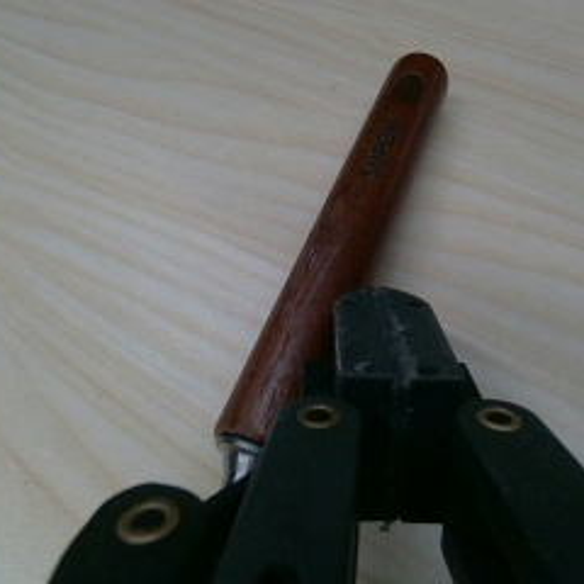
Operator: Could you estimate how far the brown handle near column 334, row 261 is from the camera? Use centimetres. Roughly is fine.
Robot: Depth: 10 cm.
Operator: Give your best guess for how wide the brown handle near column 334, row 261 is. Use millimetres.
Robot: roughly 13 mm
